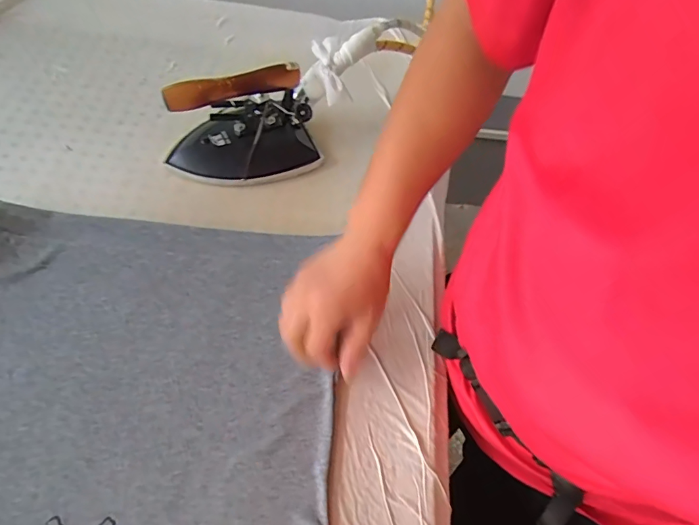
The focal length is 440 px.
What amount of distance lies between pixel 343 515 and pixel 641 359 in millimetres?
296

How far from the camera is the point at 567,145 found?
25.6cm

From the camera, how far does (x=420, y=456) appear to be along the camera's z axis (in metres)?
0.436

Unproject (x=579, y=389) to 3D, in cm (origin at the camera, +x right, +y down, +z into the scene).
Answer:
(14.1, 7.9, 27.2)

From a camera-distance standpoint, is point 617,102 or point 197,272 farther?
point 197,272

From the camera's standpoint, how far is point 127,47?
0.750m

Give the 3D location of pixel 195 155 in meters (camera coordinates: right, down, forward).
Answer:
(-0.211, -0.144, 0.605)

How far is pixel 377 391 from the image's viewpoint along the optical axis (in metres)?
0.466

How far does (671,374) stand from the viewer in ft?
0.742

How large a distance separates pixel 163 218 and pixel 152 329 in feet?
0.508

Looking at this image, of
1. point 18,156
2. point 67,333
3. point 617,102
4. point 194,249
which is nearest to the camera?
point 617,102

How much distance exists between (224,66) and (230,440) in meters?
0.687

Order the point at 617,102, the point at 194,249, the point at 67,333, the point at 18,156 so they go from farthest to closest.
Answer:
the point at 18,156 > the point at 194,249 > the point at 67,333 > the point at 617,102

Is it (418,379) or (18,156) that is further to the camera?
(18,156)

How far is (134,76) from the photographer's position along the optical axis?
28.36 inches

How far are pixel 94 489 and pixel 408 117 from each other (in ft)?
1.455

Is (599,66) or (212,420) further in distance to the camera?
(212,420)

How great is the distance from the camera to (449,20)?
1.224 feet

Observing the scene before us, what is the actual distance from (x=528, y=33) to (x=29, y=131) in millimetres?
672

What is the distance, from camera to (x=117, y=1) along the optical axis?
86.4 centimetres

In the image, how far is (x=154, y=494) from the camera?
0.396 metres

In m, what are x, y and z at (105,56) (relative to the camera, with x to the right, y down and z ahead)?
(-0.400, -0.335, 0.731)

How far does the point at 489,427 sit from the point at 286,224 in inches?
13.40
